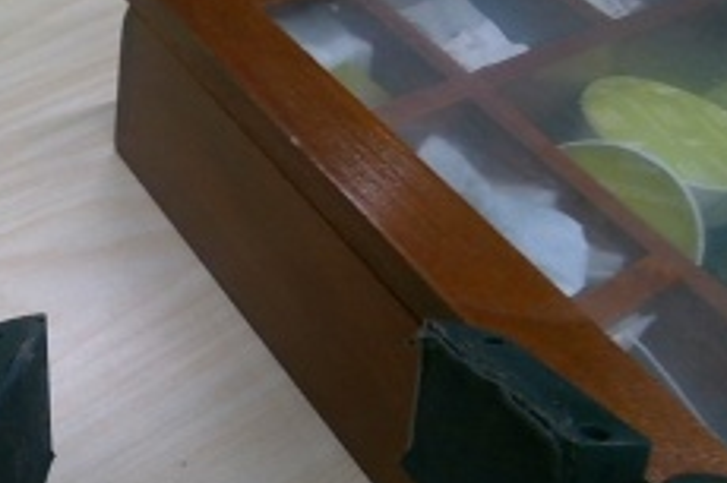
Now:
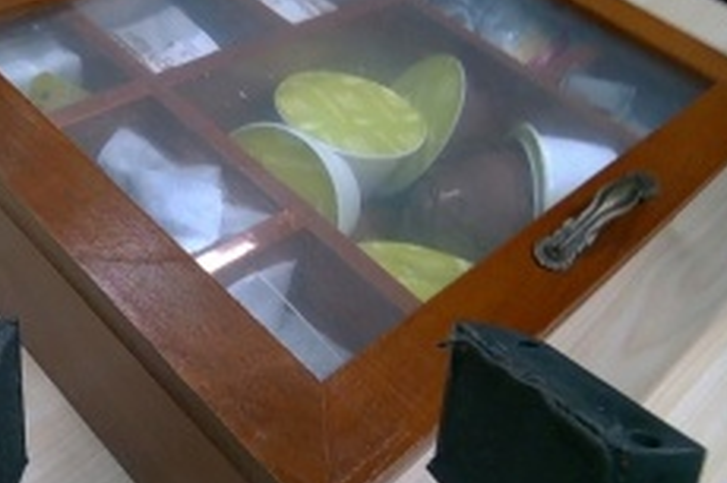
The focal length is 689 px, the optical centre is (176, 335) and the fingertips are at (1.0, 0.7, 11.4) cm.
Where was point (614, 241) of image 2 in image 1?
out of view
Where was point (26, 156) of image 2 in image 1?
[366, 168]
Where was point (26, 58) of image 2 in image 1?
[318, 43]
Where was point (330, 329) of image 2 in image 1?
[719, 411]
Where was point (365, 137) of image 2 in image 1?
[700, 163]
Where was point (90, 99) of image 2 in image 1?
[402, 98]
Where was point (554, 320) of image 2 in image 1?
out of view
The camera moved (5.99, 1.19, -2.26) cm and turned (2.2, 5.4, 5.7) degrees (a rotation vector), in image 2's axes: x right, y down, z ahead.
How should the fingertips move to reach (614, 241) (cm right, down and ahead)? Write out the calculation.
Match in image 1: out of view, so can't triangulate
Estimated depth: about 18.3 cm
Right of the camera: about 11.8 cm
Down from the camera: about -2.5 cm
Offset = (right, down, depth) - fingertips = (11.8, -2.5, 18.3) - (1.0, 0.7, 11.4) = (10.8, -3.2, 6.9) cm
Between the fingers? no
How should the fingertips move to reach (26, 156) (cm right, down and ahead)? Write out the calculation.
Match in image 1: (366, 168)
Lens distortion: small
Corrected for the turn = (366, 168) rotated by (-2.2, -5.4, -5.7) degrees = (281, 184)
Disparity in x = 281 - 26 = 255 px
Pixels from centre = 281 - 176 = 105 px
Depth = (focal length * move right - pixels from centre * move ahead) / disparity = (689 * 5.99 - 105 * (-2.26)) / 255 = (4127.11 - (-237.3)) / 255 = 4364.41 / 255 = 17.1 cm
Right of the camera = (x - centre x) * depth / focal length = (26 - 176) * 17.1 / 689 = -3.7 cm
Down from the camera = (y - centre y) * depth / focal length = (156 - 335) * 17.1 / 689 = -4.4 cm
Offset = (right, down, depth) - fingertips = (-3.7, -4.4, 17.1) - (1.0, 0.7, 11.4) = (-4.7, -5.1, 5.7) cm
Between the fingers? no
